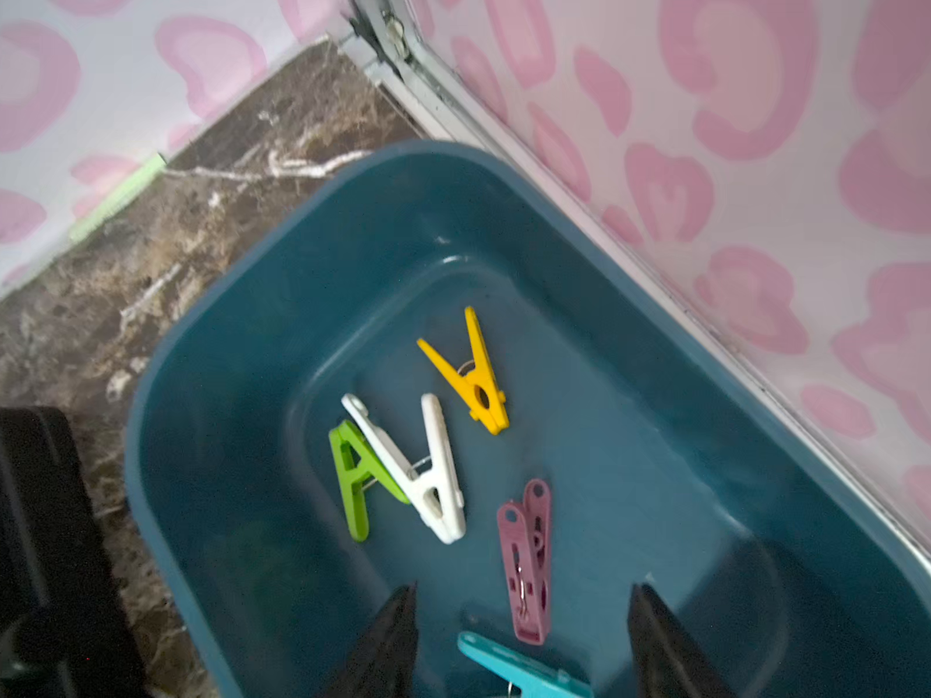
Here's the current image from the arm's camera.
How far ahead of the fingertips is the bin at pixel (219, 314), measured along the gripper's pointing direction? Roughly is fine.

Around 70 mm to go.

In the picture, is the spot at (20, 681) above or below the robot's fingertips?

The spot at (20, 681) appears below the robot's fingertips in the picture.

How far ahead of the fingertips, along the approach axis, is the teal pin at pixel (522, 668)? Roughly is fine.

Around 20 mm to go.

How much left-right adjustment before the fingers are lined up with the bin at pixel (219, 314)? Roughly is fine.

112 mm to the left, approximately.

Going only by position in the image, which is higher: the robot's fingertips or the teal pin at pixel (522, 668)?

In the image, the robot's fingertips appear higher than the teal pin at pixel (522, 668).

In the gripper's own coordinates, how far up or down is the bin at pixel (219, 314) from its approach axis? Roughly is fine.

Shift 35 mm up.

